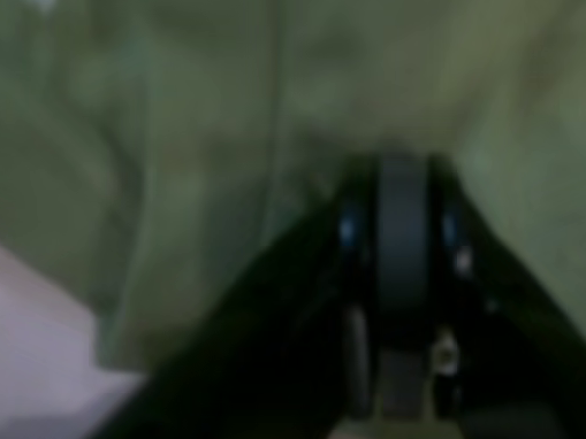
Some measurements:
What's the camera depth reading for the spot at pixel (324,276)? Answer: Depth: 8.9 centimetres.
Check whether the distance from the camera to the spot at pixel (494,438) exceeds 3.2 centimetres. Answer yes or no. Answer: yes
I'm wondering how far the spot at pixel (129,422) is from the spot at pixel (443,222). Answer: Roughly 5.3 centimetres.
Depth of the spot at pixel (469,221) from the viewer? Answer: Around 9.4 centimetres.
